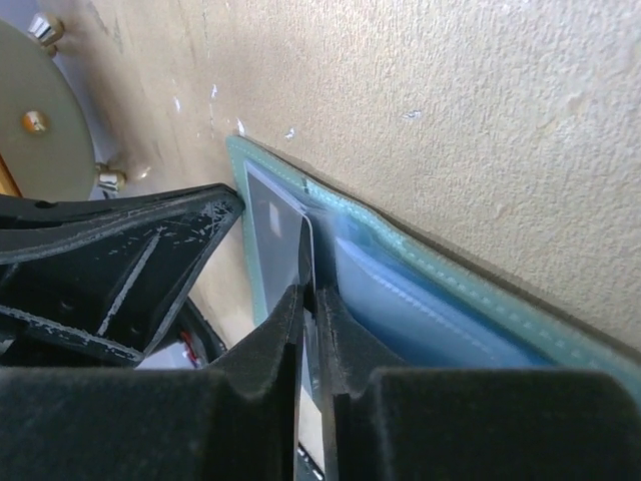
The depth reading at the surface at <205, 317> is 41.1 cm.
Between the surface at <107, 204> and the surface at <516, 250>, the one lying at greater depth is the surface at <107, 204>.
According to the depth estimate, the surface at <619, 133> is 6.2 cm from the camera.
